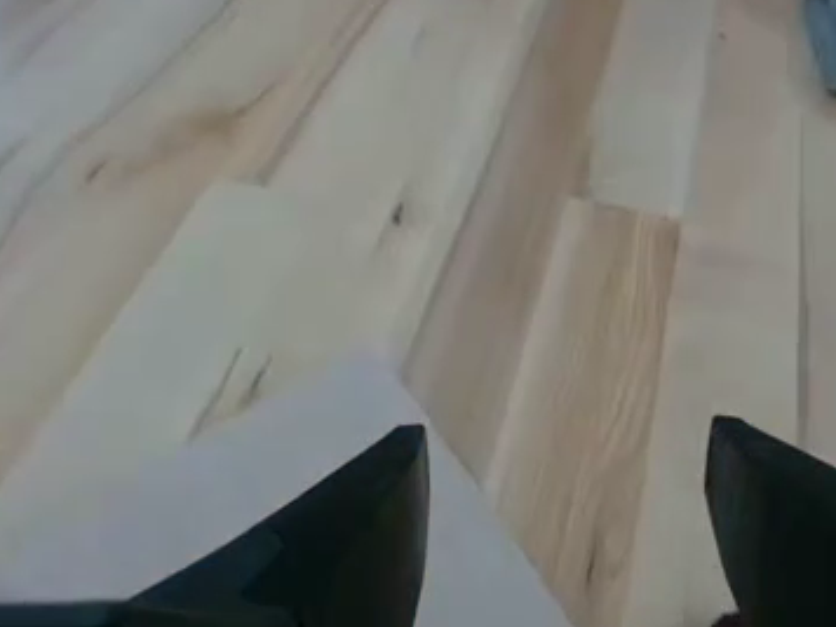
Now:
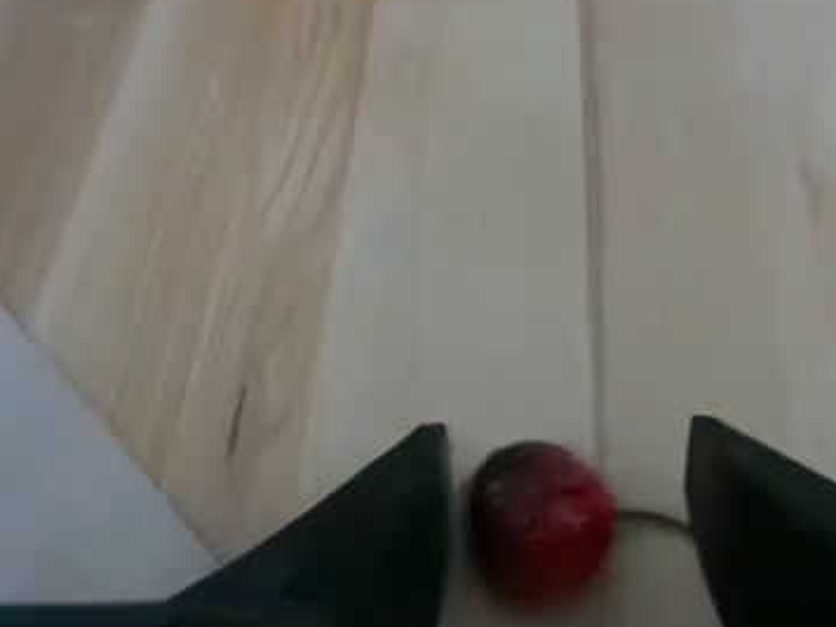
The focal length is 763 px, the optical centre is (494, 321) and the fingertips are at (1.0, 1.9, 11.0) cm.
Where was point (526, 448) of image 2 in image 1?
[748, 621]
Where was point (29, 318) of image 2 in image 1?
[483, 484]
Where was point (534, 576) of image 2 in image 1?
out of view
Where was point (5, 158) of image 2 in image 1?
[465, 388]
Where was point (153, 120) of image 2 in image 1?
[544, 371]
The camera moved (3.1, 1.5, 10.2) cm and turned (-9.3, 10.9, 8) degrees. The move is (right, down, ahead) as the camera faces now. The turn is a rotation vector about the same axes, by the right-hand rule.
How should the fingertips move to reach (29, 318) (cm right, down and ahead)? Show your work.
Match in image 1: (483, 484)
Lens distortion: small
Without the rotation = (483, 484) rotated by (9.3, -10.9, -8) degrees = (352, 370)
Shift in x = 352 - 29 = 323 px
Pixels from centre = 352 - 494 = -142 px
Depth = (focal length * move right - pixels from centre * move ahead) / shift = (763 * 3.1 - (-142) * 10.2) / 323 = (2365.3 - (-1448.4)) / 323 = 3813.7 / 323 = 11.8 cm
Right of the camera = (x - centre x) * depth / focal length = (29 - 494) * 11.8 / 763 = -7.2 cm
Down from the camera = (y - centre y) * depth / focal length = (318 - 321) * 11.8 / 763 = 0.0 cm
Offset = (right, down, depth) - fingertips = (-7.2, 0.0, 11.8) - (1.0, 1.9, 11.0) = (-8.2, -1.9, 0.8) cm
Would closing now pinch that exact spot? no
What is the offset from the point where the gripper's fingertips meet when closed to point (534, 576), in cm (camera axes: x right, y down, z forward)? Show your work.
Match in image 1: out of view, so can't triangulate
Depth ~ 9.5 cm
Right of the camera = (x - centre x) * depth / focal length = (534 - 494) * 9.5 / 763 = 0.5 cm
Down from the camera = (y - centre y) * depth / focal length = (576 - 321) * 9.5 / 763 = 3.2 cm
Offset = (right, down, depth) - fingertips = (0.5, 3.2, 9.5) - (1.0, 1.9, 11.0) = (-0.5, 1.3, -1.5) cm
Would closing now pinch that exact spot? yes
